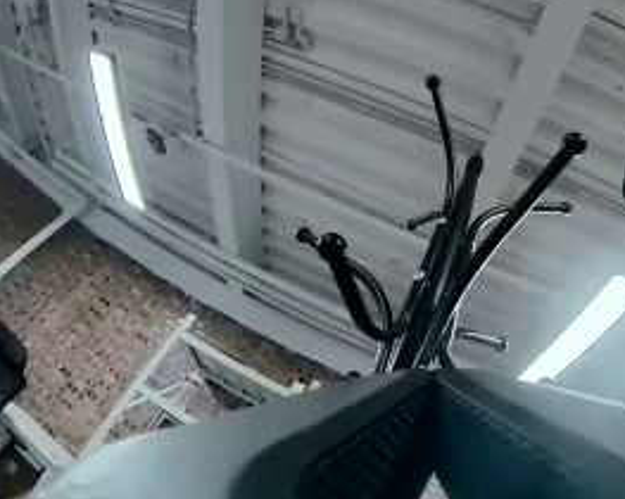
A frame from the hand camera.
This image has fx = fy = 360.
In terms of distance to the camera, between point (x=143, y=79) and point (x=150, y=5) the larger belongs to point (x=143, y=79).
Point (x=516, y=288) sits 2.3 metres from the camera.
Measured from the camera, point (x=158, y=269) is 3.5 metres away.
The camera depth at point (x=222, y=369) is 2.7 metres.
The distance between the lens and point (x=260, y=226) is 3.2 metres.
The distance from point (x=222, y=369) to point (x=516, y=288) is 2.2 metres.
From the lens, point (x=485, y=17) is about 1.3 metres away.
